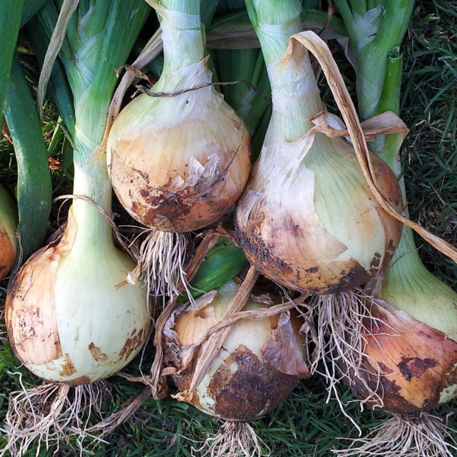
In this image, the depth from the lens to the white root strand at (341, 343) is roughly 50.2 cm.
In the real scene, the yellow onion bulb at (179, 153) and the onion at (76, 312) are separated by 12.7 cm, point to point.
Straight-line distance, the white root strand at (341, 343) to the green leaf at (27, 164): 23.9 cm.
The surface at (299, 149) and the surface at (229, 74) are 9.0 cm apart.
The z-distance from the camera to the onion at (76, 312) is 47.1 cm.
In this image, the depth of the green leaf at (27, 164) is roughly 49.0 cm.
